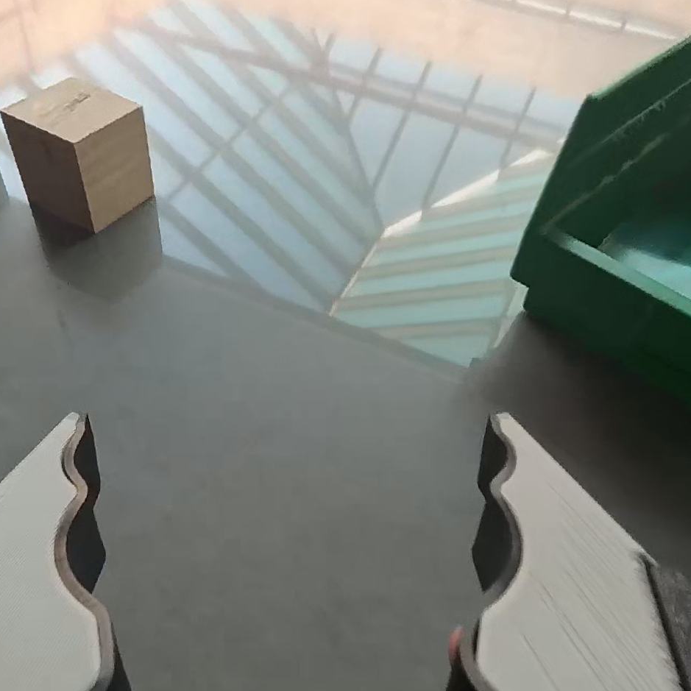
the depth at the point at [72, 583]?
0.076 meters or so.
the depth at the larger pale wooden cube @ [79, 152]?
0.306 meters or so.
the depth at the grey tabletop @ [278, 527]?
0.219 meters or so.
the depth at the point at [263, 172]?
0.402 meters or so.
the depth at the point at [480, 176]?
0.429 meters or so.
the depth at the point at [104, 523]?
0.210 meters or so.
